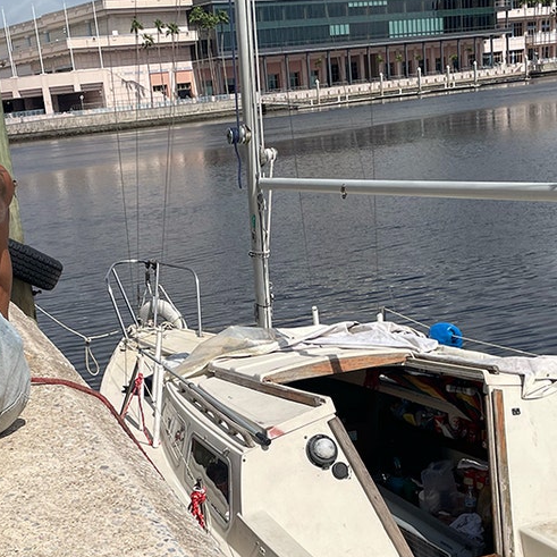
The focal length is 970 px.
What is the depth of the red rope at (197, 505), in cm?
632.0
